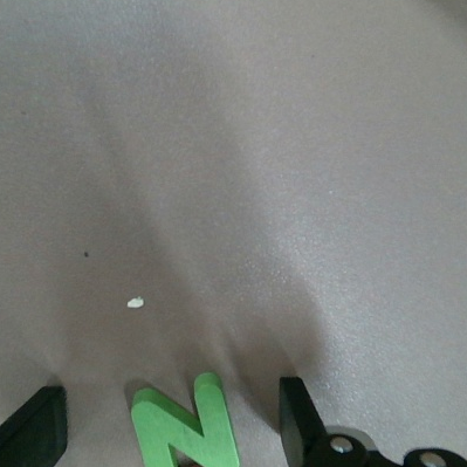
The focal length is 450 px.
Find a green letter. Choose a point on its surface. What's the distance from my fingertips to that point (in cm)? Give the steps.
Where the fingertips would meet: pixel (170, 392), depth ~ 16.4 cm
Green letter: pixel (167, 430), depth ~ 13.7 cm
Ahead = object depth - fingertip depth = 13.7 - 16.4 = -2.7 cm
Right of the fingertips ~ 0.1 cm
Down from the fingertips ~ 0.2 cm
Total distance = sqrt(ahead**2 + right**2 + down**2) = sqrt((-2.7)**2 + 0.1**2 + 0.2**2) = 2.7 cm
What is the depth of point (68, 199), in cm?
13.6
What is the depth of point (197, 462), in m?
0.145
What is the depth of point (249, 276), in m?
0.141
